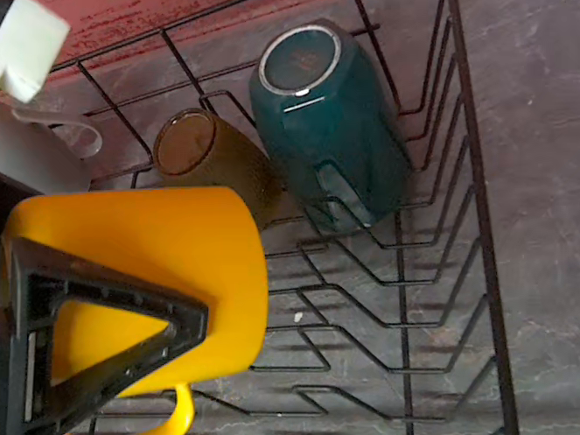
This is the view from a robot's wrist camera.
Prompt: In image coordinates where x increases rightward, what sign, negative or positive, does the horizontal displacement from the teal mug to the brown cup have?
Response: negative

Prompt: Someone faces the lens and wants the teal mug. Starting from the brown cup, which way should they reach, their right or left?
Response: left

